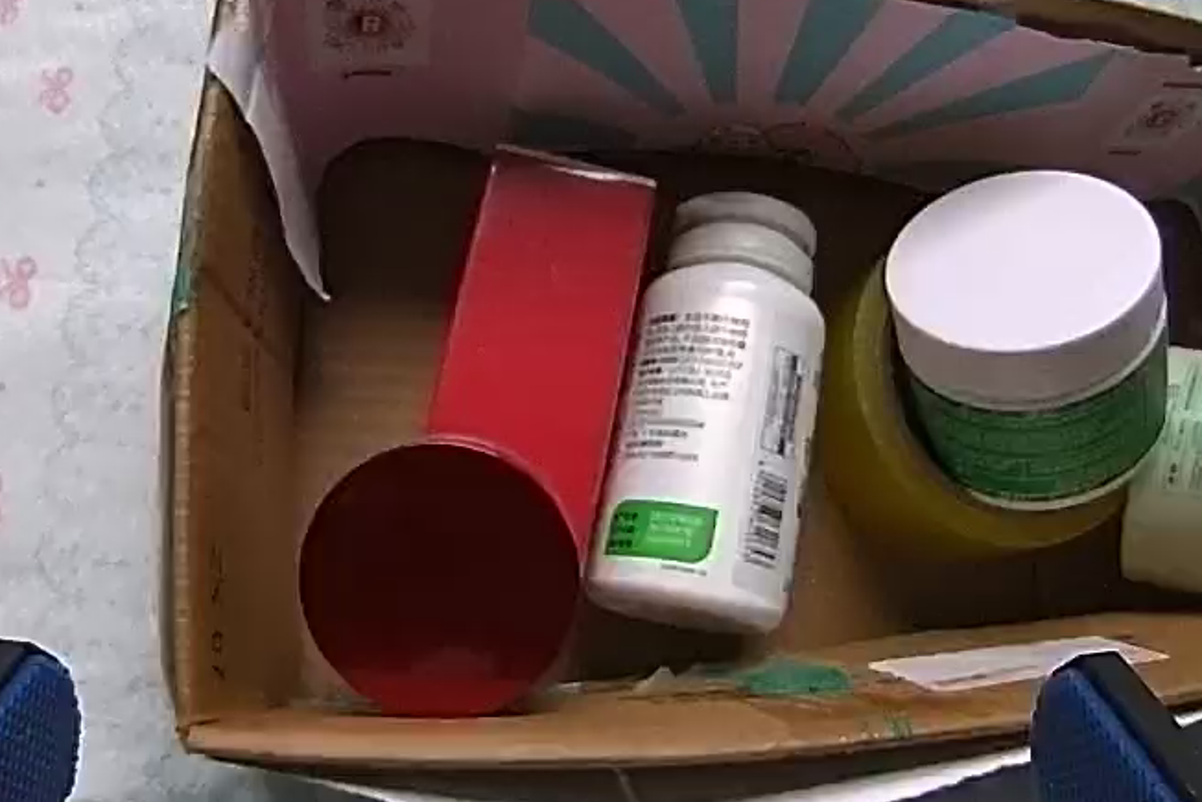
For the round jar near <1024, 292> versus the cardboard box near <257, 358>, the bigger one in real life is the cardboard box.
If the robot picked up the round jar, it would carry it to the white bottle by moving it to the left in the frame.
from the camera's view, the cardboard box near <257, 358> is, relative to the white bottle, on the left.
